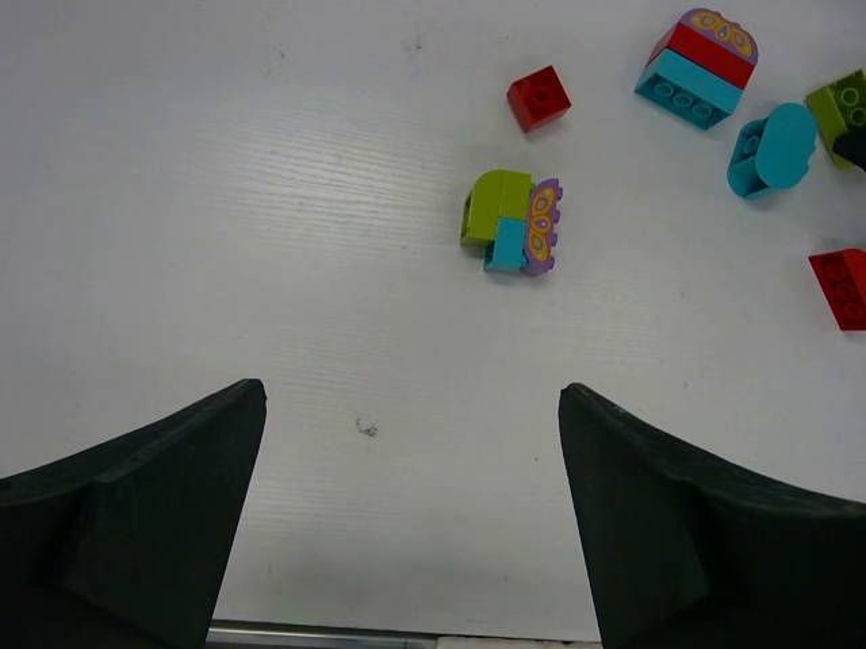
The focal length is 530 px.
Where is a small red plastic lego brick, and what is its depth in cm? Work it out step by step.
Position in the image: (539, 100)
Edge pixels: (513, 111), (563, 86)
Apparent span = √((563 − 513)² + (111 − 86)²) = 56 px
Real span ≈ 3.7 cm
Depth = focal length × real span / apparent span = 530 × 3.7 / 56 = 35.0 cm
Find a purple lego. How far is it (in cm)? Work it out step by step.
Position in the image: (543, 217)
Edge pixels: (536, 275), (547, 180)
Apparent span = √((547 − 536)² + (275 − 180)²) = 96 px
Real span ≈ 6.3 cm
Depth = focal length × real span / apparent span = 530 × 6.3 / 96 = 34.8 cm
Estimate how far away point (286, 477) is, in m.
0.359
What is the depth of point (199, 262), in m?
0.355
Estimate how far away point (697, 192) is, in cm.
39.0
